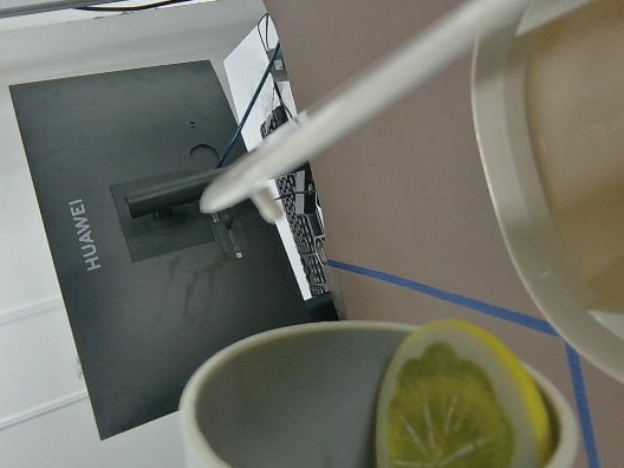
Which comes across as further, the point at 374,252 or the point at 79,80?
the point at 79,80

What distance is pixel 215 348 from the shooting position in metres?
0.769

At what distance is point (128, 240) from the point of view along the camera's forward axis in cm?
78.1

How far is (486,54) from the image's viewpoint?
0.170 metres

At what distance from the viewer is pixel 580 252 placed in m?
0.183

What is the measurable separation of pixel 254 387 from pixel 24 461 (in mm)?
2711

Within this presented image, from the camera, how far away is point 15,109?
81.7 cm

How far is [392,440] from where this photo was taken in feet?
0.491

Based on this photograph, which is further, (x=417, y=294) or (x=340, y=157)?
(x=340, y=157)

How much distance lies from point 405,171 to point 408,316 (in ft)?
0.547

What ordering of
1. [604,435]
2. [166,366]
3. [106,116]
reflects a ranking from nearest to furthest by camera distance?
[604,435]
[166,366]
[106,116]

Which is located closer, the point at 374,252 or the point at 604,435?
the point at 604,435

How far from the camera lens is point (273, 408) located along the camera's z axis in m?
0.153

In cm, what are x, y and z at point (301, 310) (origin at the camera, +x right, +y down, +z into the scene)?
(-1.5, 11.4, 82.0)

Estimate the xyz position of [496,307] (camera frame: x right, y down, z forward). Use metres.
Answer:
(0.148, 0.059, 0.436)

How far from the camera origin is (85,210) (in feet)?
2.563

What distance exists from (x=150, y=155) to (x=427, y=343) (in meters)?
0.759

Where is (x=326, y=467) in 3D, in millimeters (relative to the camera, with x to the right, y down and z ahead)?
(4, 67, 159)

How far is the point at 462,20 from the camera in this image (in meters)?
0.188

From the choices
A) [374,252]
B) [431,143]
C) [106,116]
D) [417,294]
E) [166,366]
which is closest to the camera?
[431,143]

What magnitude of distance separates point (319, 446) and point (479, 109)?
0.116 meters

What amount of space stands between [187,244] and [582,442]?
57.1cm
